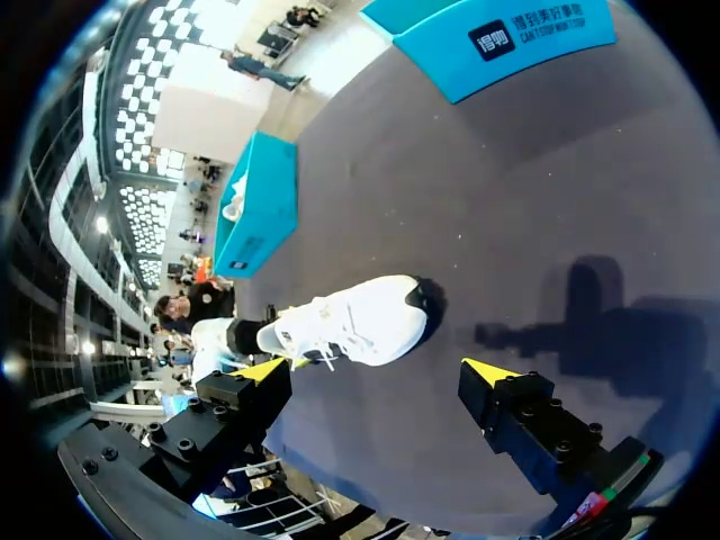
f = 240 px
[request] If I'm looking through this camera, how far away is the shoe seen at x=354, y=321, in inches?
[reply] 10.4 in
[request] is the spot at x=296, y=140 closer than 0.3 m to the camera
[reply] no
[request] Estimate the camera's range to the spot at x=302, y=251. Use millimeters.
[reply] 500 mm
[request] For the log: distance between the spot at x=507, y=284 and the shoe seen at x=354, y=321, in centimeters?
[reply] 17.3 cm
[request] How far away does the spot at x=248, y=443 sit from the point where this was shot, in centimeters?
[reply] 5.7 cm
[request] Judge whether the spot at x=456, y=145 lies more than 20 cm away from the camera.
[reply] yes
